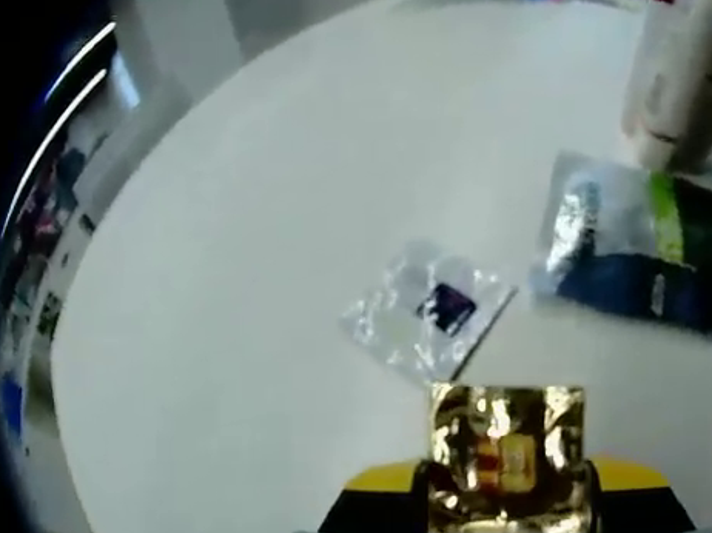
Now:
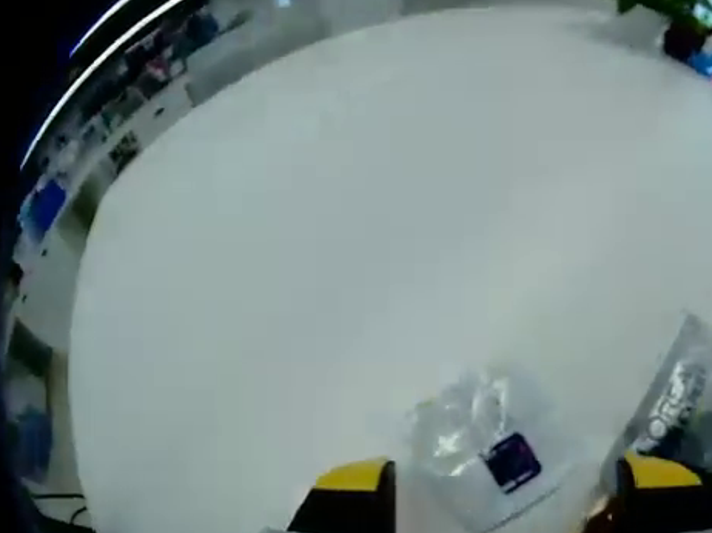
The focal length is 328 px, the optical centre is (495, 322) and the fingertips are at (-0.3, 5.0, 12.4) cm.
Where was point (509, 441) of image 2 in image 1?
[436, 292]
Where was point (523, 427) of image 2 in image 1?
[445, 278]
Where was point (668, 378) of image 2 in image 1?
[561, 198]
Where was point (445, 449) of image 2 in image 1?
[384, 319]
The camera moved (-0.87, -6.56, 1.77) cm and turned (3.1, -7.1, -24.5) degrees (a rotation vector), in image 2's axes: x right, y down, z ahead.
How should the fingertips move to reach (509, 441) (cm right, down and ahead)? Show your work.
In image 1: (436, 292)
Lens distortion: small
With the camera's turn undone = (436, 292) rotated by (-3.1, 7.1, 24.5) degrees = (490, 297)
Disparity in y = 297 - 441 = -144 px
Pixels from centre = 297 - 322 = -25 px
Depth = (focal length * move down - pixels from centre * move ahead) / disparity = (328 * (-6.56) - (-25) * 1.77) / (-144) = (-2151.68 - (-44.25)) / (-144) = -2107.43 / (-144) = 14.6 cm
Right of the camera: about 0.7 cm
Down from the camera: about 5.6 cm
Offset = (right, down, depth) - fingertips = (0.7, 5.6, 14.6) - (-0.3, 5.0, 12.4) = (1.0, 0.6, 2.2) cm
Would closing now pinch that exact spot? no
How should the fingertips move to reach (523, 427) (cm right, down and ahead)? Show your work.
In image 1: (445, 278)
Lens distortion: small
With the camera's turn undone = (445, 278) rotated by (-3.1, 7.1, 24.5) degrees = (504, 288)
Disparity in y = 288 - 427 = -139 px
Pixels from centre = 288 - 322 = -34 px
Depth = (focal length * move down - pixels from centre * move ahead) / disparity = (328 * (-6.56) - (-34) * 1.77) / (-139) = (-2151.68 - (-60.18)) / (-139) = -2091.5 / (-139) = 15.0 cm
Right of the camera: about 1.3 cm
Down from the camera: about 5.0 cm
Offset = (right, down, depth) - fingertips = (1.3, 5.0, 15.0) - (-0.3, 5.0, 12.4) = (1.6, 0.0, 2.6) cm
Would closing now pinch that exact spot? no
